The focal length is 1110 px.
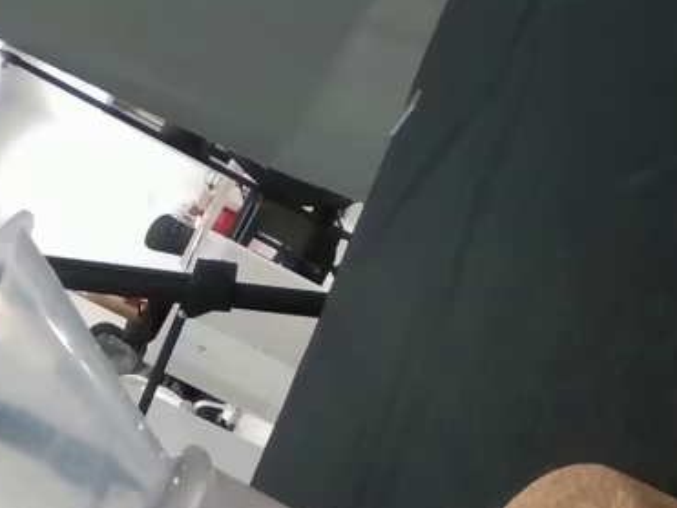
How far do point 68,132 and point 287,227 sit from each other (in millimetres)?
2233

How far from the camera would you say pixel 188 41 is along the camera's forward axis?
1341 mm

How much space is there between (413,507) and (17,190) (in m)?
5.042

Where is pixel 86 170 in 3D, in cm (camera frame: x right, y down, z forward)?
(-116.9, -38.5, 520.4)

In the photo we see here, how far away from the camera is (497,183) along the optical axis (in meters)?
0.466

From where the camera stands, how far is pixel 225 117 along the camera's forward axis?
146.1cm

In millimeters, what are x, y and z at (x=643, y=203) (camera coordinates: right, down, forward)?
(82, -13, 305)

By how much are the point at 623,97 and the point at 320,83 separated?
38.95 inches

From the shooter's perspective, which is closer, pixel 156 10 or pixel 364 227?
pixel 364 227

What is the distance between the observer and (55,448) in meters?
0.151

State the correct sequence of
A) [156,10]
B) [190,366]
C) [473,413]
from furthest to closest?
[190,366]
[156,10]
[473,413]

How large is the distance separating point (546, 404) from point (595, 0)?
0.744 feet

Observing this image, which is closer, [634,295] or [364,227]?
[634,295]

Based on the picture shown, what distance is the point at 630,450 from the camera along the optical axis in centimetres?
23.9

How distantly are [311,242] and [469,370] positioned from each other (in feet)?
9.707

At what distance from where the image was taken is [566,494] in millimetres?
184

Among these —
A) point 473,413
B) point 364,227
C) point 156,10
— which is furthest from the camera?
point 156,10

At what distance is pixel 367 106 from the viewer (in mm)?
1353

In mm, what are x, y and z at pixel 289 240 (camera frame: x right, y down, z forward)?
(-147, -41, 3321)

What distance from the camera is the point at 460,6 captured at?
834 mm

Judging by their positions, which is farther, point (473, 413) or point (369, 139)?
point (369, 139)

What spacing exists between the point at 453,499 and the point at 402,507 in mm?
46

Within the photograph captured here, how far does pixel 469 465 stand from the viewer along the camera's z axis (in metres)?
0.327
